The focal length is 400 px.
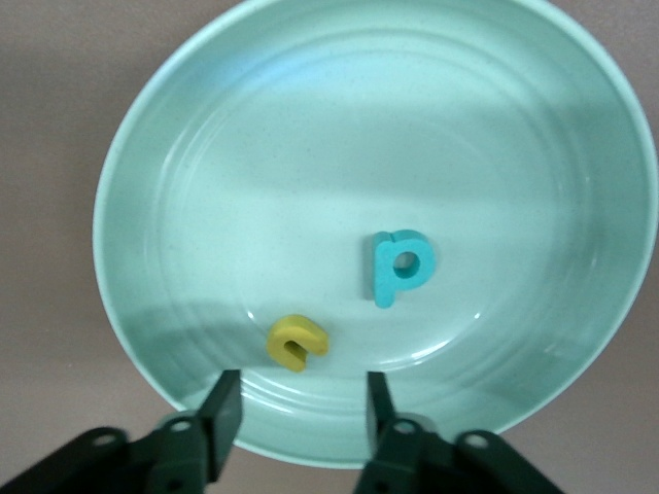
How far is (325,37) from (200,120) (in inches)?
1.87

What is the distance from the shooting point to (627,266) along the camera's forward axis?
0.149 m

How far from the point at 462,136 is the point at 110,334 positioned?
173mm

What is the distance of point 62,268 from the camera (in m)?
0.165

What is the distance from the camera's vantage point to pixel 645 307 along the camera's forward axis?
7.43 inches

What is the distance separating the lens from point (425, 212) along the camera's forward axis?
0.511ft

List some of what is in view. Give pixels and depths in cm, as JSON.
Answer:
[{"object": "green plate", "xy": [154, 153], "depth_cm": 12.7}]

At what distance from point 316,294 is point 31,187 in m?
0.117

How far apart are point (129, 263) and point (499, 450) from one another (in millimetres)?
131

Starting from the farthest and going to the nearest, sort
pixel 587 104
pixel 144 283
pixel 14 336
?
pixel 14 336, pixel 144 283, pixel 587 104

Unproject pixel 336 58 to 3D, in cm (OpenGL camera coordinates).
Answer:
(0.1, 6.1, -12.6)

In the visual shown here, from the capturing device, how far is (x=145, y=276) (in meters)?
0.149

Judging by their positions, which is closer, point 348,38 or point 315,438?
point 348,38

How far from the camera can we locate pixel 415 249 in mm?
155

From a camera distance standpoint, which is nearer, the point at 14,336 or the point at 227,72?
the point at 227,72

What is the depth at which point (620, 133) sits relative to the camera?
128 mm

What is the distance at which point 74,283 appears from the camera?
0.168 meters

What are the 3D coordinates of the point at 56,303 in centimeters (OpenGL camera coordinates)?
(-12.0, -2.4, -17.2)
